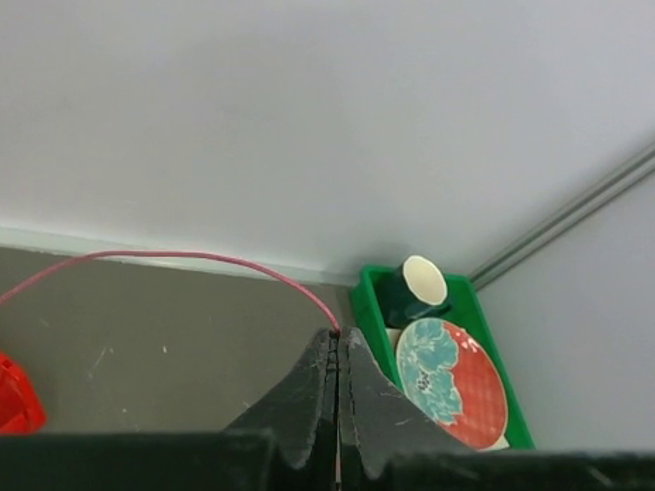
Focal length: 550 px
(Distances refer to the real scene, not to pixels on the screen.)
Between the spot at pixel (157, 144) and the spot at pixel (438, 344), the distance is 53.2 centimeters.
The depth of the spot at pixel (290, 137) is 63.3 centimeters.
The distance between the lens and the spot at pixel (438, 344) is 88.2 centimeters.
